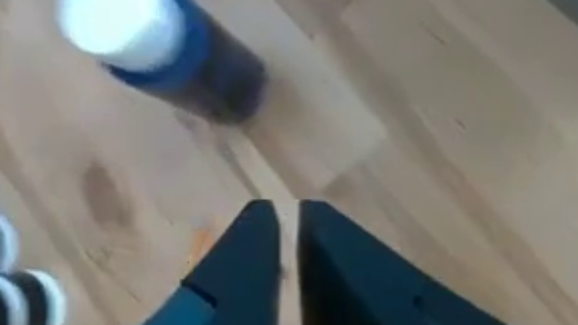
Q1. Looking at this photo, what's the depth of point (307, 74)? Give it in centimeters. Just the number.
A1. 25.5

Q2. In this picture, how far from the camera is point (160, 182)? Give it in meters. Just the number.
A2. 0.267

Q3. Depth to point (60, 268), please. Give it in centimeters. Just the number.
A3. 27.5

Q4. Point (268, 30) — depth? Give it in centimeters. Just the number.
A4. 26.1

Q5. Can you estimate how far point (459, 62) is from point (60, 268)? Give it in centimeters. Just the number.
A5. 18.4

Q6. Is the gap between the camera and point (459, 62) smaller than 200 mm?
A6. No

